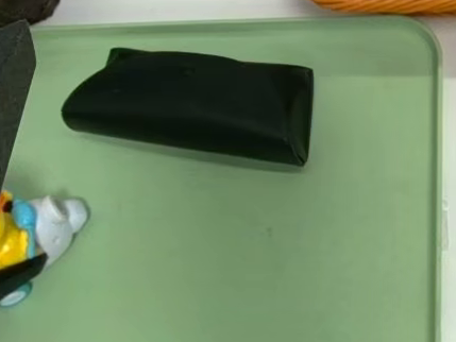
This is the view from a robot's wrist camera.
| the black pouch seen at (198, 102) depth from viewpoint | 18.3 inches. |
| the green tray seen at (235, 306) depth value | 17.3 inches. |
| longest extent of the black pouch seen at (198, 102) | 6.6 inches. |
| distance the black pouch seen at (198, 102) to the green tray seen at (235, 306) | 5.3 inches. |
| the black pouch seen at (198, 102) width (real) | 2.6 inches. |
